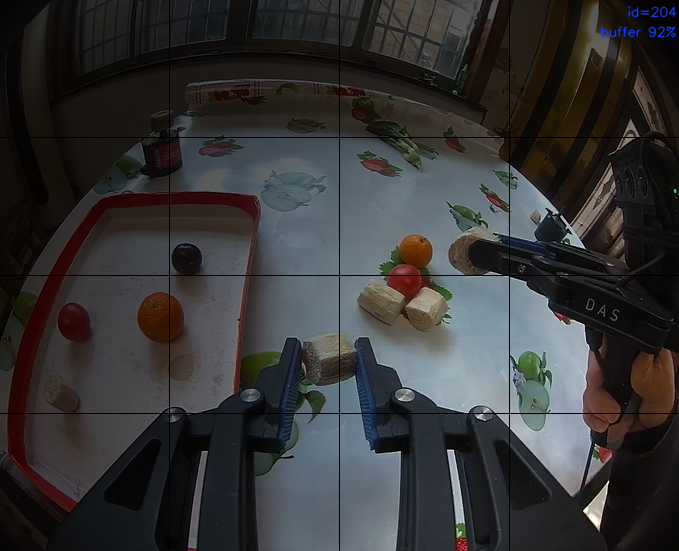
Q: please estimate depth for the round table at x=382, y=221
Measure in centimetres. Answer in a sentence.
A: The camera is 30.5 centimetres from the round table at x=382, y=221.
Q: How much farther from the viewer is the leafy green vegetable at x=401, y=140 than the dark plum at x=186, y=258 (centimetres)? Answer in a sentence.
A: That's about 27.0 centimetres.
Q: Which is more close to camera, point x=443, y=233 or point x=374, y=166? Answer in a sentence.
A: The closer one is point x=443, y=233.
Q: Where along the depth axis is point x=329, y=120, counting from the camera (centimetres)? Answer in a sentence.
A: Point x=329, y=120 sits about 51.6 centimetres away.
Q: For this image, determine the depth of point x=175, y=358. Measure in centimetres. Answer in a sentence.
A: I'd estimate 16.1 centimetres.
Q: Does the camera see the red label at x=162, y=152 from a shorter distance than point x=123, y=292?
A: no
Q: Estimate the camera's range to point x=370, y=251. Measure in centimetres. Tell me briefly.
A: Close to 26.8 centimetres.
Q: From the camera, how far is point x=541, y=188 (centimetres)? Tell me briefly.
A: Maybe 106.1 centimetres.
